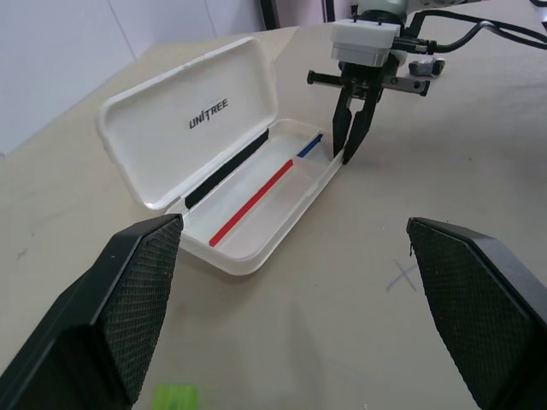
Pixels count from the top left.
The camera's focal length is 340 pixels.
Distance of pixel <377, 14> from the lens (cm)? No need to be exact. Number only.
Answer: 27
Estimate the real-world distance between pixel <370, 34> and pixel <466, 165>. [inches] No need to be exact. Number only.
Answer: 5
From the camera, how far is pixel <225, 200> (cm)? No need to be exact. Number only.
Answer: 33
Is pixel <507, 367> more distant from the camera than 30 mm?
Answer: Yes
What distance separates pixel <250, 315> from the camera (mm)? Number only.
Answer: 229
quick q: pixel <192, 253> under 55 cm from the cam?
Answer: Yes
